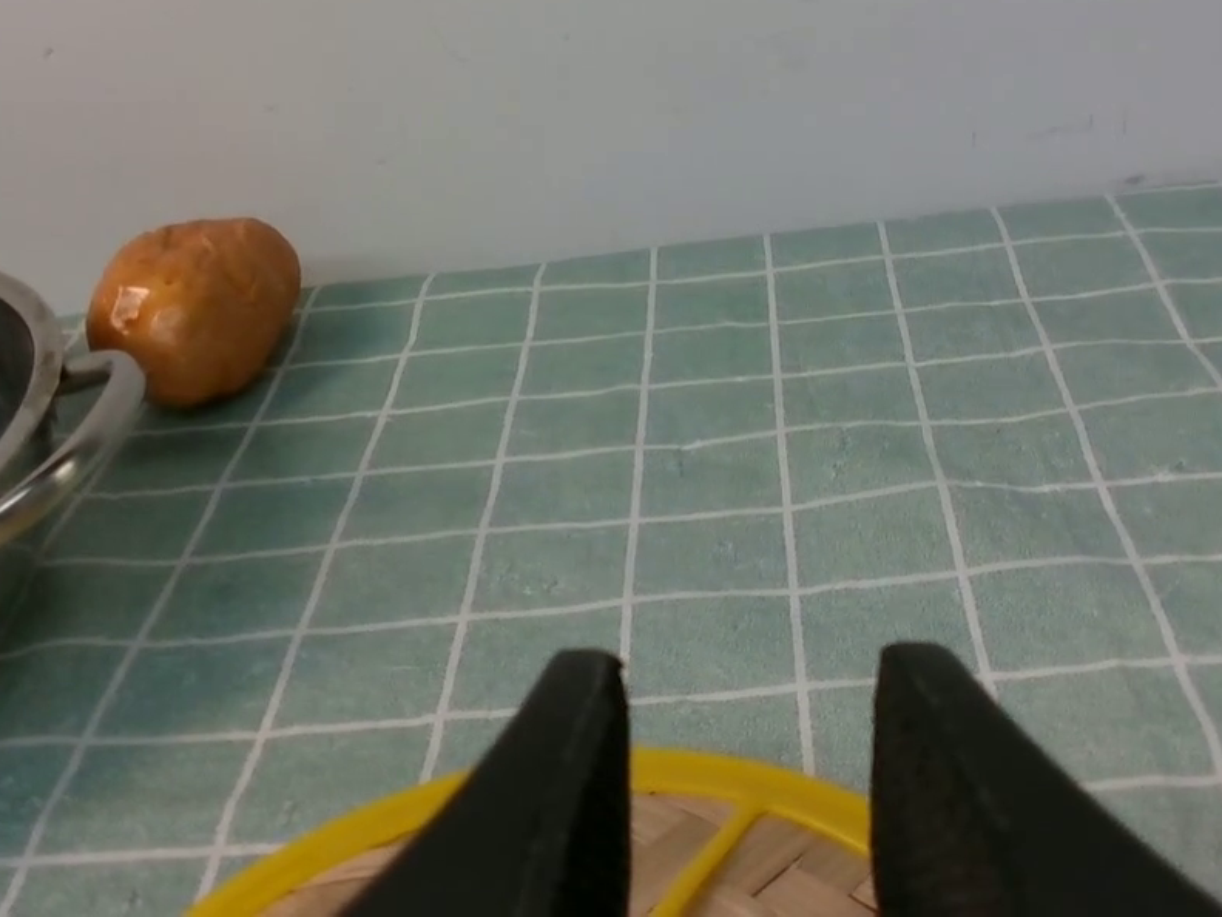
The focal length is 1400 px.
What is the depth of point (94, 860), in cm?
31.7
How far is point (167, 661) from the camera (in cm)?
37.5
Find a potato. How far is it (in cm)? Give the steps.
Location: (199, 306)
Edge pixels: (130, 239), (267, 365)
Span in pixels = √((267 − 130)² + (365 − 239)²) = 186 px
True span ≈ 6.2 cm
Distance from the camera = focal length × true span / span in pixels = 1400 × 6.2 / 186 = 46.7 cm
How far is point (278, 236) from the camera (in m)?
0.512
